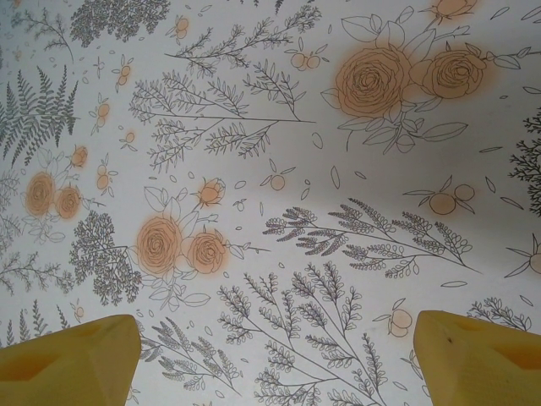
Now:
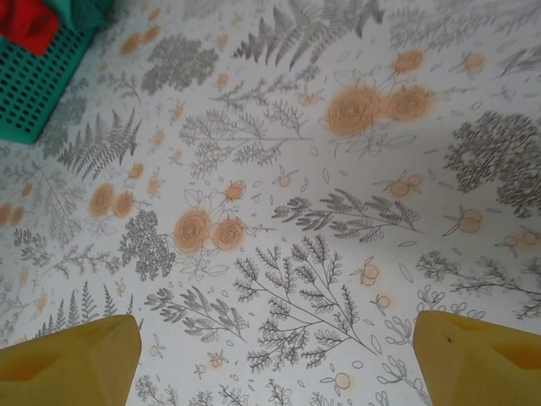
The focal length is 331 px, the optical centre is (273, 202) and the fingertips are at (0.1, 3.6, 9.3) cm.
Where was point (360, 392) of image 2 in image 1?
out of view
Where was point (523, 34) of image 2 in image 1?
out of view
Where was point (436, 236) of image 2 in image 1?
[496, 276]
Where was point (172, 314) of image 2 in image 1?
[145, 350]
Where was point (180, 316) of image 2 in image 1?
[155, 355]
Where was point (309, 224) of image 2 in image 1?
[314, 246]
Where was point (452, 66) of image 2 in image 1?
[527, 11]
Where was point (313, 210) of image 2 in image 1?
[319, 227]
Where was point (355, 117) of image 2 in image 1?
[375, 90]
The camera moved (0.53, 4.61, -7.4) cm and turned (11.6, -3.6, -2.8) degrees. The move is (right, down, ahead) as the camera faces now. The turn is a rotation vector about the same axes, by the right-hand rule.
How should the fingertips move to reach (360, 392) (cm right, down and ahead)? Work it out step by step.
Match in image 1: out of view, so can't triangulate
Estimated depth ≈ 19.6 cm
Right of the camera ≈ 5.2 cm
Down from the camera ≈ 11.4 cm
Offset = (right, down, depth) − fingertips = (5.2, 11.4, 19.6) − (0.1, 3.6, 9.3) = (5.1, 7.8, 10.3) cm
Would the fingertips close on that exact spot? no
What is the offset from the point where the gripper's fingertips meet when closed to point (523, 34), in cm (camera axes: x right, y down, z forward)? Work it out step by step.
Match in image 1: out of view, so can't triangulate
Estimated depth ≈ 22.2 cm
Right of the camera ≈ 17.0 cm
Down from the camera ≈ -11.4 cm
Offset = (right, down, depth) − fingertips = (17.0, -11.4, 22.2) − (0.1, 3.6, 9.3) = (16.9, -15.0, 12.9) cm
Would the fingertips close on that exact spot? no
